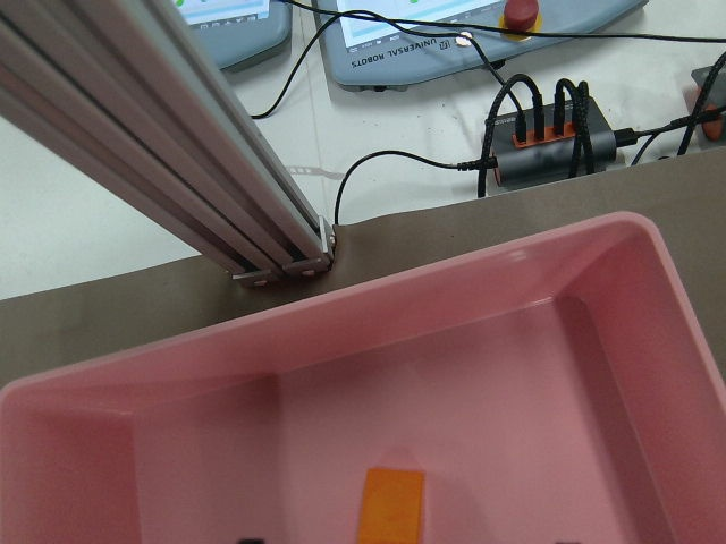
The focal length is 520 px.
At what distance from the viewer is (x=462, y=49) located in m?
0.472

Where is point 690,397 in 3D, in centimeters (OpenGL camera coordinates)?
(13.8, -5.4, -22.2)

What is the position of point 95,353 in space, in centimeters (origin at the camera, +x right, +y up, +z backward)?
(-18.9, -5.8, -37.0)

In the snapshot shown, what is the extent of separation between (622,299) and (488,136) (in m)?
0.147

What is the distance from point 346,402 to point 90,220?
0.372m

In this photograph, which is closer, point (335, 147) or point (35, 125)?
point (35, 125)

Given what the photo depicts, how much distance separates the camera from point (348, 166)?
500 mm

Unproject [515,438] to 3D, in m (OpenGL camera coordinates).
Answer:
(0.087, -0.096, -0.301)

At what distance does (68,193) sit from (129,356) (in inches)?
15.23

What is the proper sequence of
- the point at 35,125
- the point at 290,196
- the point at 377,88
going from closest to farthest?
1. the point at 35,125
2. the point at 290,196
3. the point at 377,88

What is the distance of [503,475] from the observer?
0.971 ft

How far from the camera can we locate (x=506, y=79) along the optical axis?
49.0 cm

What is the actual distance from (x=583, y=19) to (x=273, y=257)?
35.2 centimetres

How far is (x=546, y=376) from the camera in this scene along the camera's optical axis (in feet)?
1.008

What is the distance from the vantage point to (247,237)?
29.4 centimetres

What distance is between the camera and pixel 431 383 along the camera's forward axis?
31.8cm

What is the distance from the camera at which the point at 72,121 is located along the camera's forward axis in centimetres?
18.0

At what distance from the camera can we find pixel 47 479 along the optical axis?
27.2 cm

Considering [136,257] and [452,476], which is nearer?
[452,476]

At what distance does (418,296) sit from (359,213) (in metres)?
0.230

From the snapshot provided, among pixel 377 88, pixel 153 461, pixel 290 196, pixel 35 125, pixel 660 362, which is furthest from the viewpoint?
pixel 377 88

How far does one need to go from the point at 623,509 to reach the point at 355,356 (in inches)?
6.70

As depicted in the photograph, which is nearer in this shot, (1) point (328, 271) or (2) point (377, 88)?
(1) point (328, 271)
